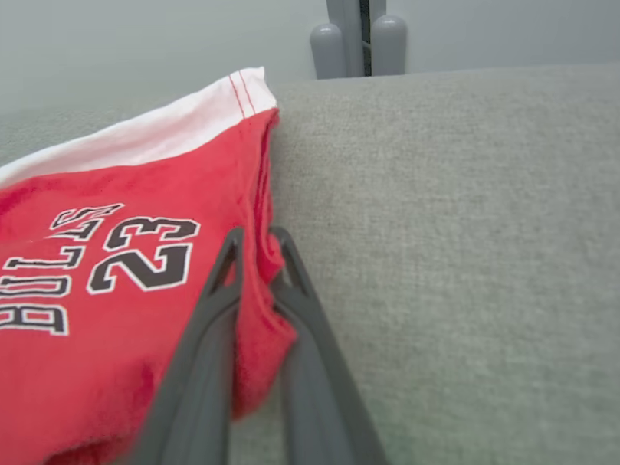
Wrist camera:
what is distance of the point at column 426, row 359 to the camera
Say it as you would aloud.
Eleven centimetres
The point at column 544, row 135 or the red cloth near column 2, row 314: which one is farther away from the camera?
The point at column 544, row 135
Estimate the depth separation of the point at column 335, row 241 relative to the point at column 542, row 421. Say it as you would aloud.
Four centimetres
For the point at column 519, row 1 and the point at column 30, row 332, whose distance to the camera is larger?
The point at column 519, row 1
